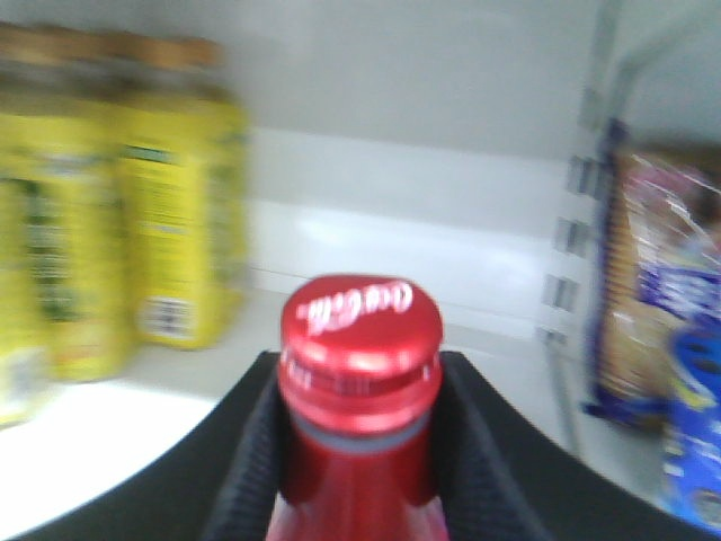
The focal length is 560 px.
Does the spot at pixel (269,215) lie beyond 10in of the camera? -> yep
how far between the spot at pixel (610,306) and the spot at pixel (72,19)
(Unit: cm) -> 47.7cm
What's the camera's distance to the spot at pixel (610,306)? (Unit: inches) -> 14.9in
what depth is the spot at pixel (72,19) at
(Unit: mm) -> 470mm
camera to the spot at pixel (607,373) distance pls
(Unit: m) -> 0.381m
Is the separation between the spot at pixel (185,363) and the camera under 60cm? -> yep
